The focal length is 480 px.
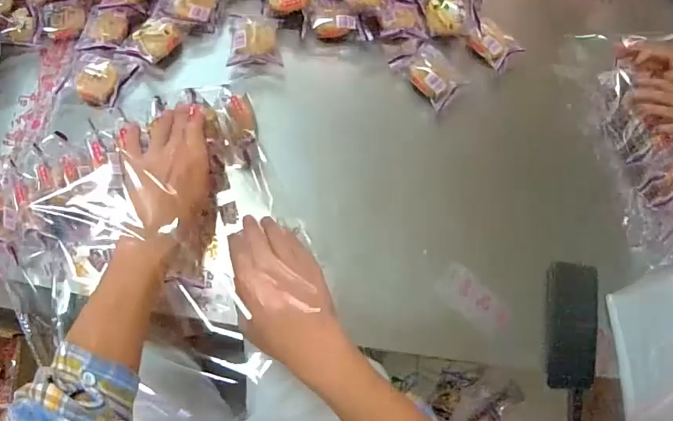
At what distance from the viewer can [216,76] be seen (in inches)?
23.50

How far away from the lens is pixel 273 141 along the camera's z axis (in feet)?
1.95

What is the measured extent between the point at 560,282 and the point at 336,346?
0.35 metres

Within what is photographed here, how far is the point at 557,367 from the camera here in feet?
1.82

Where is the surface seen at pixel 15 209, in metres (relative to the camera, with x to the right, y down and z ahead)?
(-0.345, -0.010, 0.438)

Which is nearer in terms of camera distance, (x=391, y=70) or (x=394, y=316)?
(x=394, y=316)

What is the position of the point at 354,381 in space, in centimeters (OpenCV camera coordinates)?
(1.7, 14.1, 38.2)

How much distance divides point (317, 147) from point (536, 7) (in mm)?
548

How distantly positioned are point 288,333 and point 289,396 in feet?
0.52

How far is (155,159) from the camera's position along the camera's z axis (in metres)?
0.43

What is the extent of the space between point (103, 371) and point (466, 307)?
41.0 centimetres

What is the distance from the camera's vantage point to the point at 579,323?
0.57 meters

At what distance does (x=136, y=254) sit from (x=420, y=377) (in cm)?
93.4

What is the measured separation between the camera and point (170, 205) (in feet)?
1.40

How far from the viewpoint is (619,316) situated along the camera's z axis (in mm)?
575

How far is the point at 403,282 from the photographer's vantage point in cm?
55.5

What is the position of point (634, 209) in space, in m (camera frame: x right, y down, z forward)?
(0.463, -0.015, 0.641)

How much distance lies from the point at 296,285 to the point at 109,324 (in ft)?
0.56

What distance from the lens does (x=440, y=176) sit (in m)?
0.60
